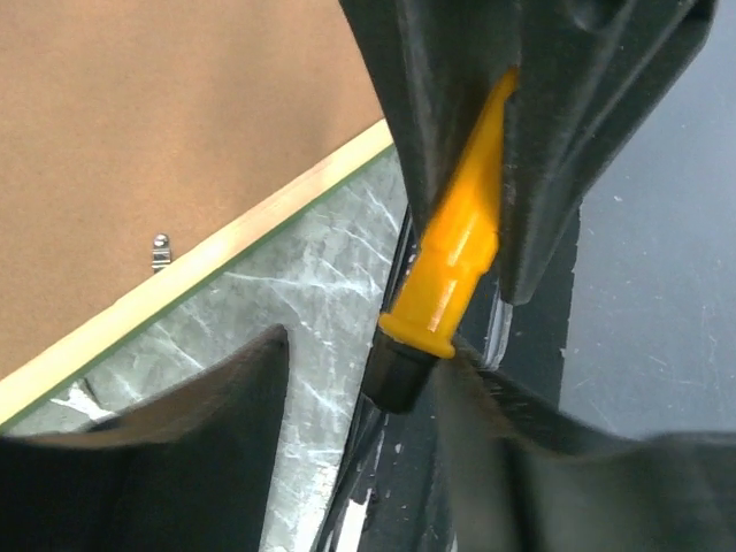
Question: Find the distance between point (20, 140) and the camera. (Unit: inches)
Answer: 9.3 in.

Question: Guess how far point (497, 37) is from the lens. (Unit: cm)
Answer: 11.3 cm.

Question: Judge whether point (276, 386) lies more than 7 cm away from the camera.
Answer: Yes.

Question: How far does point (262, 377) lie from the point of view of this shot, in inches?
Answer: 4.3 in.

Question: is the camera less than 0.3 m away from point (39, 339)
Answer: Yes.

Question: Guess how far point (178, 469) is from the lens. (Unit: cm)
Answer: 6.6 cm.

